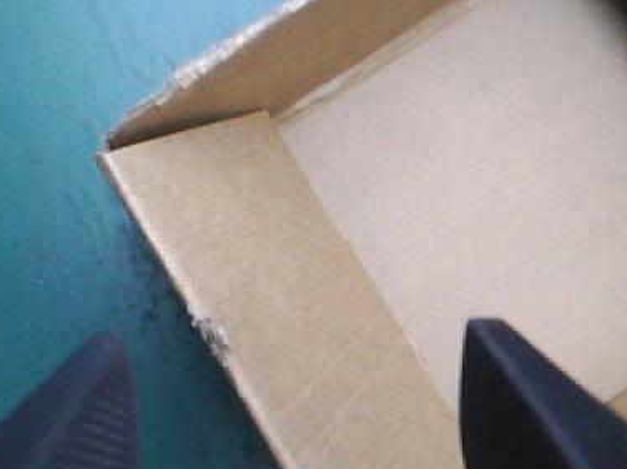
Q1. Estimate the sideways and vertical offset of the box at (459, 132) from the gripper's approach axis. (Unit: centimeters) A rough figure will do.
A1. 8 centimeters to the right, then 4 centimeters down

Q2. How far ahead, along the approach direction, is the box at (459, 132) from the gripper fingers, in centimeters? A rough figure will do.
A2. Approximately 25 centimeters

